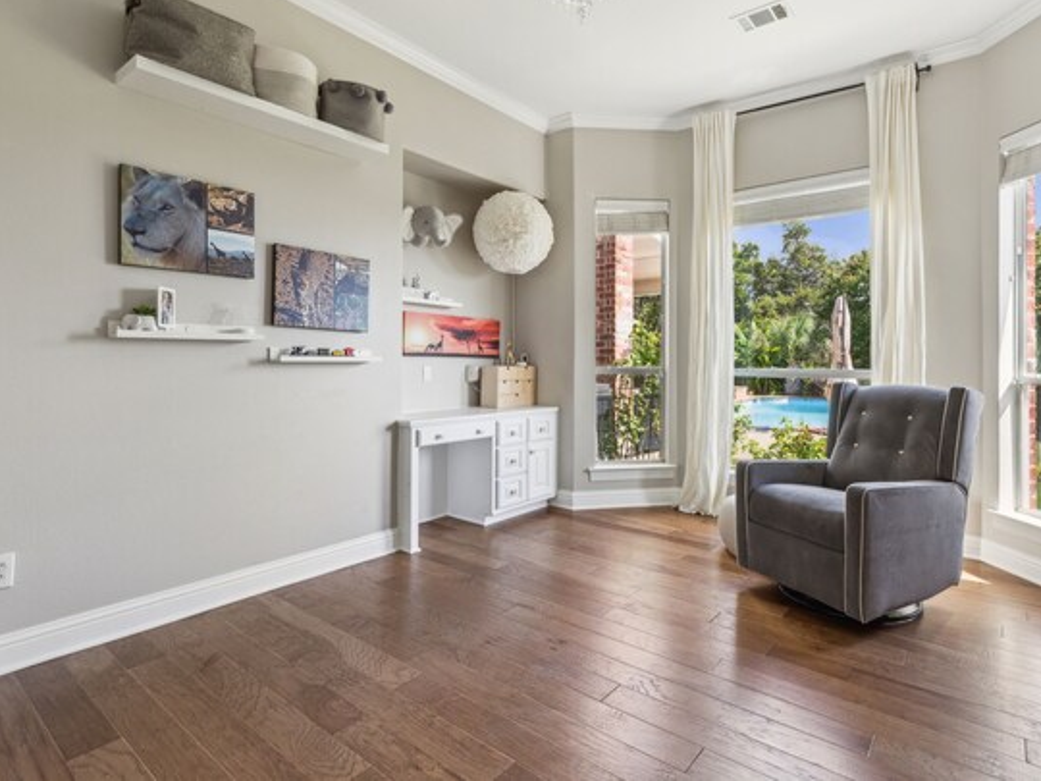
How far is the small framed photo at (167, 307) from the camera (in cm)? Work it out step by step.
Edges: (165, 286), (165, 328)
True size ≈ 17.1 cm
Size in pixels = 328 − 286 = 42 px
Focal length ≈ 570 px
Distance = focal length × true size / size in pixels = 570 × 17.1 / 42 = 232.1 cm
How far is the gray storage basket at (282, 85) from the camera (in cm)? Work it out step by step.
Edges: (258, 43), (316, 117)
True size ≈ 43.0 cm
Size in pixels = √((316 − 258)² + (117 − 43)²) = 94 px
Distance = focal length × true size / size in pixels = 570 × 43.0 / 94 = 260.7 cm
